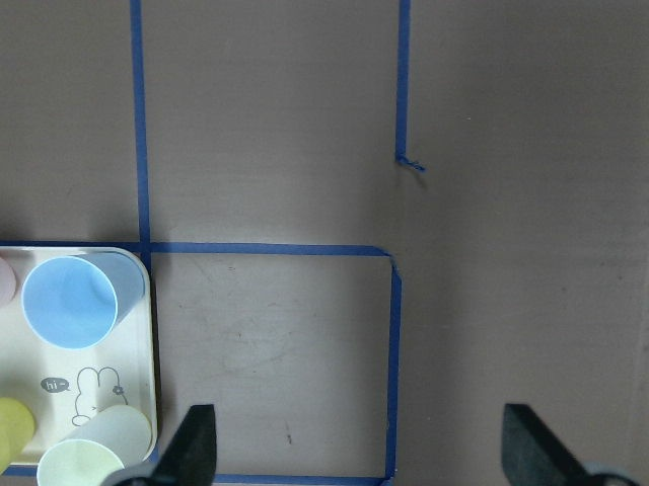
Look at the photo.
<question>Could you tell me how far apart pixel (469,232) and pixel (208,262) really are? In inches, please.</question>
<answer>10 in.</answer>
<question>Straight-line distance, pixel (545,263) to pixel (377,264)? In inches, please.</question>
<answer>6 in.</answer>
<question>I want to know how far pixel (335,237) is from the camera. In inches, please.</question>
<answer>17 in.</answer>
